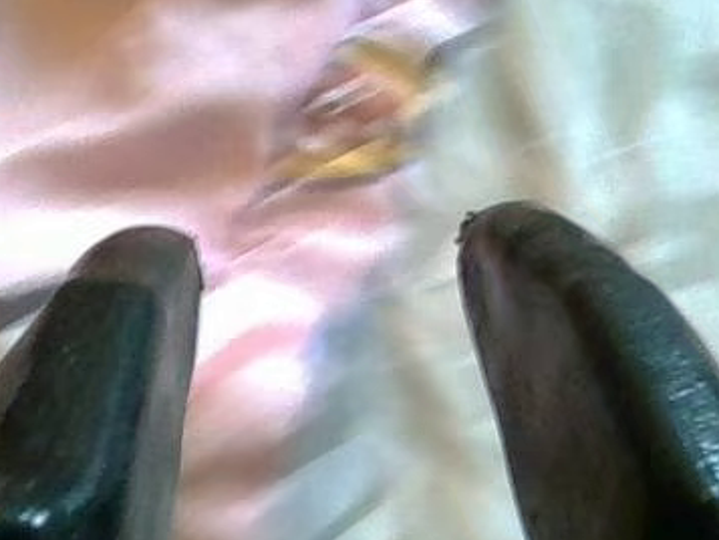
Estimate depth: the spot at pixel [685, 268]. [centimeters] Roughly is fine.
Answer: 28 cm
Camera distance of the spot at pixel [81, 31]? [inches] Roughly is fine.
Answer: 11 in
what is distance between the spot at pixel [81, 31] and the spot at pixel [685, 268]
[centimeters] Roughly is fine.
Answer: 23 cm
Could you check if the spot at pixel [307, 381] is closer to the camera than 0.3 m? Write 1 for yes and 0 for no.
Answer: 1
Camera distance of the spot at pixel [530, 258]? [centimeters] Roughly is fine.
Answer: 8 cm
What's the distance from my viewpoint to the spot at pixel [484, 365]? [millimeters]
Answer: 105 mm
